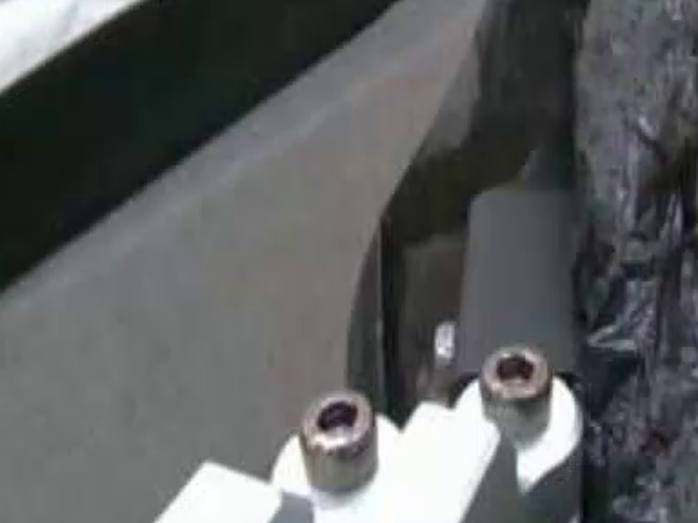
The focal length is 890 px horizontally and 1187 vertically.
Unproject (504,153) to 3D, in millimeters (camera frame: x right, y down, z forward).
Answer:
(25, -13, 142)

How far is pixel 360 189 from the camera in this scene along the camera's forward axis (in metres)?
0.594

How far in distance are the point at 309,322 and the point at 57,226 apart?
17.1 centimetres

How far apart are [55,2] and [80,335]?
0.495 feet

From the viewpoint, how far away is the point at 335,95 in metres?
0.567

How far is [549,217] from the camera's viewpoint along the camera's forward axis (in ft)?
0.372

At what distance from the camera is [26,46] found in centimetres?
41.4

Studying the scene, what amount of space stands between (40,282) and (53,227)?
0.022 meters

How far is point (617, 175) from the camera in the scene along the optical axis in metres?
0.093

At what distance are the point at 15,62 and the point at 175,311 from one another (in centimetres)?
16.3

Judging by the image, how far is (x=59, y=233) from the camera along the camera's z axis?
1.626 ft

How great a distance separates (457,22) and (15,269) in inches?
11.56

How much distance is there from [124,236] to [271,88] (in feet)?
0.353

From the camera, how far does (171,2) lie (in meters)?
0.492

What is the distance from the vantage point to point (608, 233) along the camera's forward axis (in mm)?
94

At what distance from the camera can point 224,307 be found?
0.562 m

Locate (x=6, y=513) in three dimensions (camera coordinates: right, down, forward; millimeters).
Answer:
(-178, 99, 532)

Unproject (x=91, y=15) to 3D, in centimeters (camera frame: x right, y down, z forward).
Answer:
(-11.4, -8.5, 43.0)
